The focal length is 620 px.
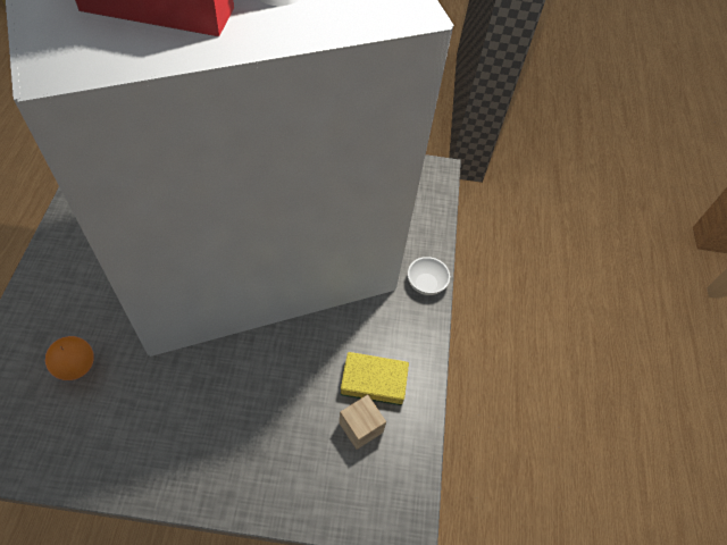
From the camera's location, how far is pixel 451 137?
2.55 meters

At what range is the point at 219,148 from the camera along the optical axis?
74.2 centimetres

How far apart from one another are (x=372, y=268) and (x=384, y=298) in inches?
4.23

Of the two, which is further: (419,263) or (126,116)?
(419,263)

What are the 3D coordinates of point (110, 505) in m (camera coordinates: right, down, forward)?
(-0.388, 0.359, 0.956)

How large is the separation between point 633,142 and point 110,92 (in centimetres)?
249.8

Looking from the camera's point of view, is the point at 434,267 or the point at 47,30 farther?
the point at 434,267

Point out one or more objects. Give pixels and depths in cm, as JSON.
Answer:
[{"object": "block", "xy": [361, 421], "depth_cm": 99.8}, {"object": "bowl", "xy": [428, 276], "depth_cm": 121.7}, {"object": "sponge", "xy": [375, 378], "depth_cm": 106.5}]

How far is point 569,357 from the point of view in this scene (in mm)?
2083

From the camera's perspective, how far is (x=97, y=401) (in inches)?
41.03

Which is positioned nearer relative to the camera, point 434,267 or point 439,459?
point 439,459

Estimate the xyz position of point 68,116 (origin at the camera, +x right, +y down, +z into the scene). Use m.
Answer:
(-0.301, -0.160, 0.636)

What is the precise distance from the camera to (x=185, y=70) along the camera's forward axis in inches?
25.29

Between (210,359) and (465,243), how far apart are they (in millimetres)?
1398

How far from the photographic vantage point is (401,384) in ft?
3.49

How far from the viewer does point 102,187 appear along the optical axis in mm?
731

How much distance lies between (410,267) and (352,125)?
453 millimetres

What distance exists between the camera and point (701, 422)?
1988mm
